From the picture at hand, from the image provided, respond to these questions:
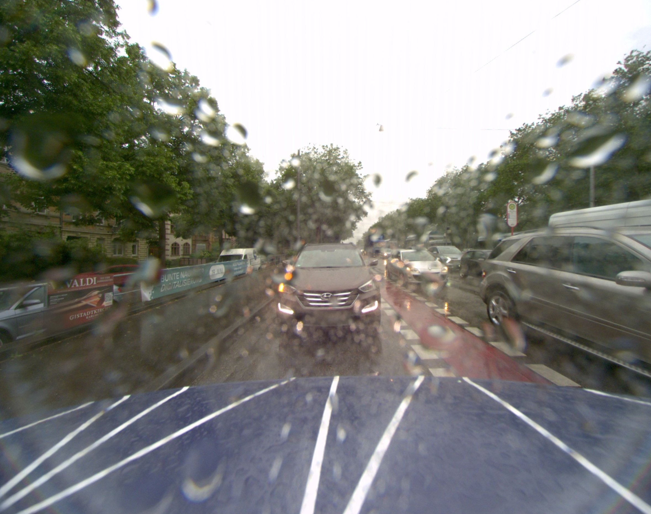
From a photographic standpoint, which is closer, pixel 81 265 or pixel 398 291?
pixel 398 291

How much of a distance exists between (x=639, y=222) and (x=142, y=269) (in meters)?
22.7

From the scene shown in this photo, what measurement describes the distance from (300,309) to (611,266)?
12.5 ft

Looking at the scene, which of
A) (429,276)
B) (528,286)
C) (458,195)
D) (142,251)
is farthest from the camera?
(458,195)

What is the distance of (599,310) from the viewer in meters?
2.60

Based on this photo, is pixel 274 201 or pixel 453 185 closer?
pixel 274 201

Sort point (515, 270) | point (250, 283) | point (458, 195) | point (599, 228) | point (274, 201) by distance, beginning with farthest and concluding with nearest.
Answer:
point (458, 195) → point (274, 201) → point (250, 283) → point (599, 228) → point (515, 270)

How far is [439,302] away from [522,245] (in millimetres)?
3715

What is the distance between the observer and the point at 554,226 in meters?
6.69

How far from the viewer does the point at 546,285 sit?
339cm

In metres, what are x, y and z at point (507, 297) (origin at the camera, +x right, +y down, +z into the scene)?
(3.07, 0.68, 4.09)

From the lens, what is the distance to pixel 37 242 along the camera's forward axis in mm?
16951

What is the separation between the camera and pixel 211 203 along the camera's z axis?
19.9 metres

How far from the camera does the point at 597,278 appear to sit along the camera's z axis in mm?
2907

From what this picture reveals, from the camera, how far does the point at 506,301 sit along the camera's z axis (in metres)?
4.19

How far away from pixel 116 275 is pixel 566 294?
21.4m

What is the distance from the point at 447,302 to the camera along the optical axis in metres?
7.95

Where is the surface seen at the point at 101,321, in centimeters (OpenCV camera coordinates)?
(-432, 125, 511)

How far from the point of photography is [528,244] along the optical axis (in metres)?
3.95

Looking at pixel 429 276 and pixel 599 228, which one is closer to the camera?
pixel 599 228

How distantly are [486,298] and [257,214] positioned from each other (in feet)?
99.6

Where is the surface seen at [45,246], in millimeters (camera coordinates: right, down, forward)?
(-18548, -686, 17597)

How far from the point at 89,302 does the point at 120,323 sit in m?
0.75
